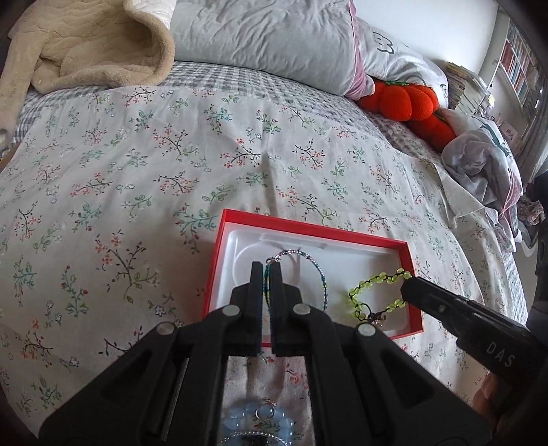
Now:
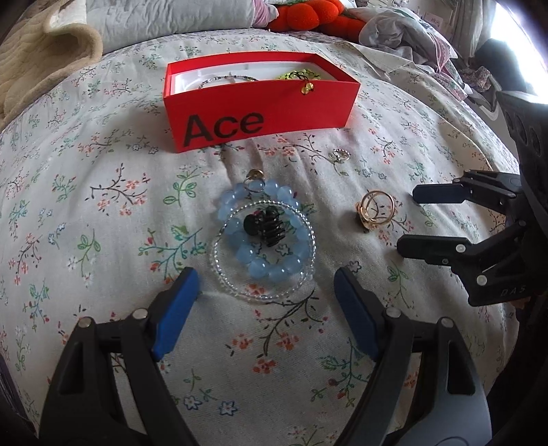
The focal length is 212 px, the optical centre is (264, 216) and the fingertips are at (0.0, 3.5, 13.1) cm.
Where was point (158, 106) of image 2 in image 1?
[200, 238]
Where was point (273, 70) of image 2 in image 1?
[352, 257]
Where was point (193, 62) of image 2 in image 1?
[258, 218]
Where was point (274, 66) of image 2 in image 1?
[354, 252]
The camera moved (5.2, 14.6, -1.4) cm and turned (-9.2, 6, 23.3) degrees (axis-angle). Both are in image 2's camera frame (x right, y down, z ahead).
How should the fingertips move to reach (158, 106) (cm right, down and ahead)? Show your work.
Match in image 1: (200, 238)
Lens distortion: too large to triangulate
Depth ~ 20.1 cm
Right of the camera ~ -12.4 cm
Down from the camera ~ -12.9 cm
Offset = (right, down, depth) - fingertips = (-12.4, -12.9, 20.1) - (0.0, 3.5, 13.1) = (-12.4, -16.4, 7.0) cm
Between the fingers? no
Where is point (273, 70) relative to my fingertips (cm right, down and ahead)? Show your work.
Match in image 1: (352, 257)
Lens distortion: too large to triangulate
Depth ~ 19.5 cm
Right of the camera ~ 1.0 cm
Down from the camera ~ -16.3 cm
Offset = (right, down, depth) - fingertips = (1.0, -16.3, 19.5) - (0.0, 3.5, 13.1) = (1.0, -19.8, 6.4) cm
Between the fingers? no
